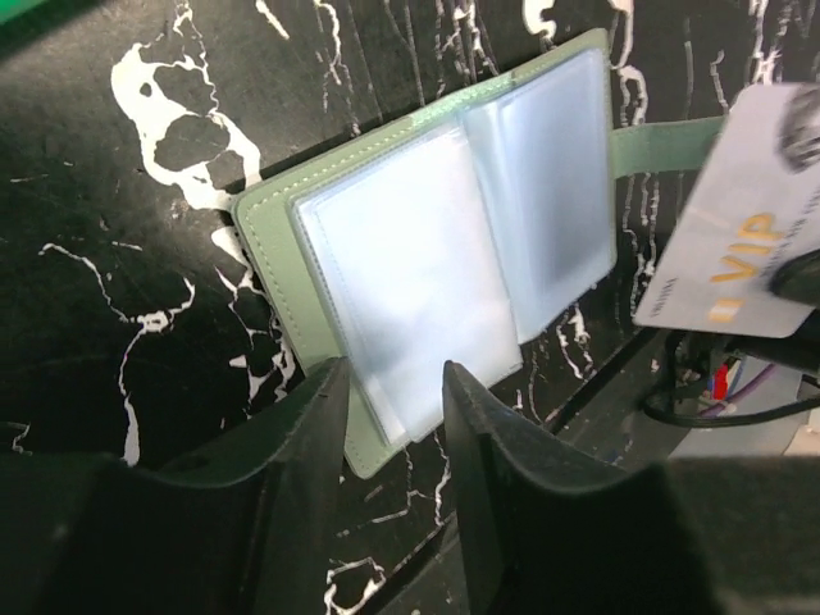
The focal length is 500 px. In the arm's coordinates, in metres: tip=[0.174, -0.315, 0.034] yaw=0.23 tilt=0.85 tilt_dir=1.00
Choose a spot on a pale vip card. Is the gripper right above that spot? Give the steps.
Pale vip card: pixel (750, 218)
Where the gripper would land: (373, 361)
Error right in the image ≈ 0.087 m
Error up in the image ≈ 0.045 m
Image right, in the arm's axes = (cos(yaw), sin(yaw)) = (cos(0.23), sin(0.23)) = (0.974, 0.228)
Image up, in the arm's axes = (-sin(yaw), cos(yaw)) = (-0.228, 0.974)
Move = error right × image right + error up × image up = 0.087 × (0.974, 0.228) + 0.045 × (-0.228, 0.974) = (0.074, 0.064) m
Target = tip + move = (0.174, -0.315) + (0.074, 0.064) = (0.248, -0.251) m
Length of the move = √(0.074² + 0.064²) = 0.098 m
Lined up (within 0.02 m)? 0.098 ≥ 0.02, so no
